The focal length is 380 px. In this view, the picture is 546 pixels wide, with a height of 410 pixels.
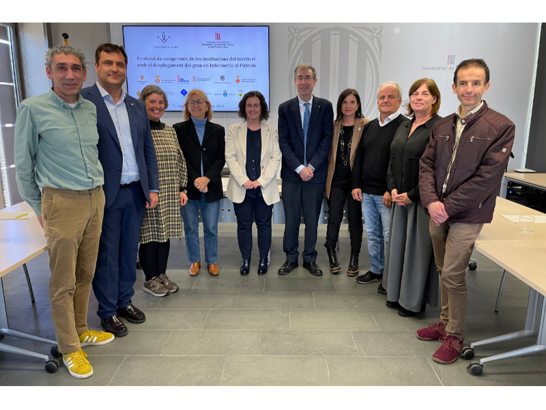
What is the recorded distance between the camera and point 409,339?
8.43 ft

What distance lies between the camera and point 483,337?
2.60 meters

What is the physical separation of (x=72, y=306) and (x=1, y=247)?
1.74 feet

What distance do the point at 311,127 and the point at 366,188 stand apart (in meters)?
0.76

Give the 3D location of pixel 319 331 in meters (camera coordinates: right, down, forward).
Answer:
(0.33, 0.90, 2.68)

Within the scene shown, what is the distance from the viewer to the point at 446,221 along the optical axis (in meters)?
2.36

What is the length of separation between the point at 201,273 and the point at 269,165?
50.1 inches

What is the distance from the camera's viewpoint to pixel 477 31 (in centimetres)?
502

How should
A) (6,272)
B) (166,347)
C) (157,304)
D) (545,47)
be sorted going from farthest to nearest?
(545,47), (157,304), (166,347), (6,272)

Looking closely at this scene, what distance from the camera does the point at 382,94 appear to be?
10.1 ft

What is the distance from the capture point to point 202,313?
116 inches

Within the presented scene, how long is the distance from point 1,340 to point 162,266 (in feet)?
3.97

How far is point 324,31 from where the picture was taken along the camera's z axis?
5066 mm

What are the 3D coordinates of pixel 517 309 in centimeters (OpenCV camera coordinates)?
(196, 84, 303)

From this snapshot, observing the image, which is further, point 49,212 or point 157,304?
point 157,304

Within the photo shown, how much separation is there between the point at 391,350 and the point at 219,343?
113 centimetres

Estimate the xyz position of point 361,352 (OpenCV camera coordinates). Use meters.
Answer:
(0.56, 0.94, 2.41)

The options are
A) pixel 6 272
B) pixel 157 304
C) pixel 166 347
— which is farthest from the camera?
pixel 157 304

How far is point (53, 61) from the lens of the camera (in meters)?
2.02

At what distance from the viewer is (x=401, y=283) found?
2842mm

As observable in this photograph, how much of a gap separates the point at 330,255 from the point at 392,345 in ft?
4.40

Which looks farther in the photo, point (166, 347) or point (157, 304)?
point (157, 304)

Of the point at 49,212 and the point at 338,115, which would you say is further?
the point at 338,115
